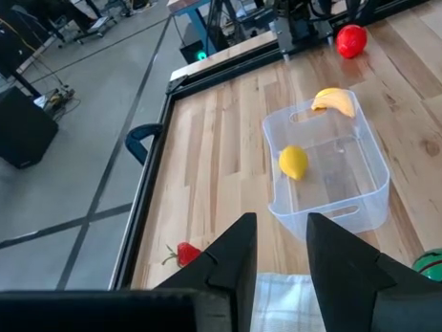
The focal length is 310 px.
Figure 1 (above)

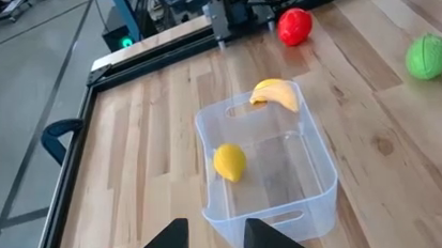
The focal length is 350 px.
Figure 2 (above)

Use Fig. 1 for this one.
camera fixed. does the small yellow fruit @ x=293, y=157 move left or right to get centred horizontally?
left
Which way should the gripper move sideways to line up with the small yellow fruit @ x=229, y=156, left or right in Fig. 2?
right
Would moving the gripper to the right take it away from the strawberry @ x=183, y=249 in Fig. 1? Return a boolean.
true
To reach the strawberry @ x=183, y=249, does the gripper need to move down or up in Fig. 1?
down
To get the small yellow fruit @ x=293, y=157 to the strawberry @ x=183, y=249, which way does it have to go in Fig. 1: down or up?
down
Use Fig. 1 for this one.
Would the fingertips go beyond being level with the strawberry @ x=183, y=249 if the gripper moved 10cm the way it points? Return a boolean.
false
